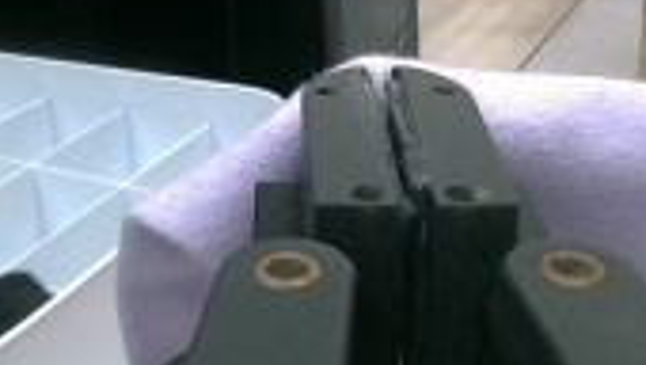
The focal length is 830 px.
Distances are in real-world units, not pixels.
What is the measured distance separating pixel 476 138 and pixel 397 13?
6.472 feet

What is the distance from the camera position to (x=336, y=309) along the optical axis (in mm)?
67

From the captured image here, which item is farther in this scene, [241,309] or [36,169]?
[36,169]

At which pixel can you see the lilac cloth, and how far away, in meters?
(617, 157), 0.107 meters

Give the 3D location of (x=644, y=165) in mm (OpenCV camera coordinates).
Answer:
(41, -2, 106)

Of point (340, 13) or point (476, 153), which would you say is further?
point (340, 13)

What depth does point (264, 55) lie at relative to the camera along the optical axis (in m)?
1.563

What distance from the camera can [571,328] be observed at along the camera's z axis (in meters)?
0.066

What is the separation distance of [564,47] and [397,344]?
8.081 feet

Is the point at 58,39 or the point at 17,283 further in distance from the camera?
the point at 58,39

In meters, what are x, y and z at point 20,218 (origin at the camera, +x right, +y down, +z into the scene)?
(-0.155, 0.018, 0.427)

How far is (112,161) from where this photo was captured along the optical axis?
0.483 metres

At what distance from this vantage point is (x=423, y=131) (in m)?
0.090

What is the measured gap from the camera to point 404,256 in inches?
3.22

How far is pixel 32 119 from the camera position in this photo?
50.3cm

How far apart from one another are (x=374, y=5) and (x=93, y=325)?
64.00 inches

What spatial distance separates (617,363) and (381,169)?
0.031m

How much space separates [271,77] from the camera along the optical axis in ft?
5.214
